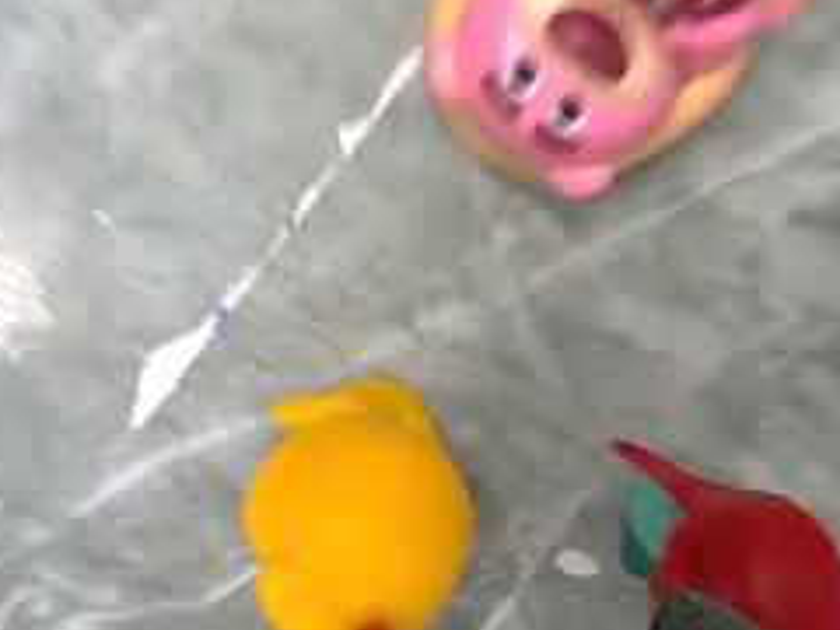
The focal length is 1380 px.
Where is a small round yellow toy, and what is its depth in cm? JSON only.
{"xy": [355, 512], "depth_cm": 21.6}
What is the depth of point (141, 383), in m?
0.26
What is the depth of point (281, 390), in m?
0.26
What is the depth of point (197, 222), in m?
0.25
